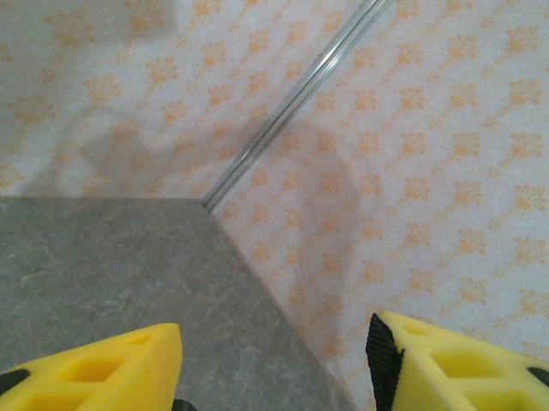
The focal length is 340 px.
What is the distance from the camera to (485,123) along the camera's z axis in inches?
24.78

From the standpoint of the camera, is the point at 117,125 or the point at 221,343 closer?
the point at 117,125

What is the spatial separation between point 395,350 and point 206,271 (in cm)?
67.3

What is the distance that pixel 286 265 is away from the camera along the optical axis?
837 mm

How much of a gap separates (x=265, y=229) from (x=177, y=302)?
1.080 ft

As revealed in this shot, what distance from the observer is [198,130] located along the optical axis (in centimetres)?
70.1

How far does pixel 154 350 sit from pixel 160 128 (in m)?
0.61

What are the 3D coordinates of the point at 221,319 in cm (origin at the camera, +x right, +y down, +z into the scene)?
(-9.2, 21.6, 64.0)

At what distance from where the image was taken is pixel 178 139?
2.234 ft

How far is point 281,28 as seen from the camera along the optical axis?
623 mm

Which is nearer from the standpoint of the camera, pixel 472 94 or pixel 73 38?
pixel 73 38

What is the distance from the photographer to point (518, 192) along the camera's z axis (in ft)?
1.99

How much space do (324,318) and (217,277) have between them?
272 millimetres

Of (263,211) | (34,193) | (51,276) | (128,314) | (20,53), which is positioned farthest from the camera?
(263,211)

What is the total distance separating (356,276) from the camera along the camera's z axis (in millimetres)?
751

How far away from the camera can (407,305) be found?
2.291ft

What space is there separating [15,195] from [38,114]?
156 mm

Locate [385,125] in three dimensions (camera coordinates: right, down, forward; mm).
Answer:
(246, -173, 718)

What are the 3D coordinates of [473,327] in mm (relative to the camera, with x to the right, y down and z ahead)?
(389, 233, 641)

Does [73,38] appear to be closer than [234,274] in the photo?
Yes

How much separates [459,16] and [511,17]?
0.09m

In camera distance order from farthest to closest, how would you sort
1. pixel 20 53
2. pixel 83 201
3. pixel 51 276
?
pixel 83 201 > pixel 51 276 > pixel 20 53

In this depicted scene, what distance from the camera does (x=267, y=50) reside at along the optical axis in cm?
64.3
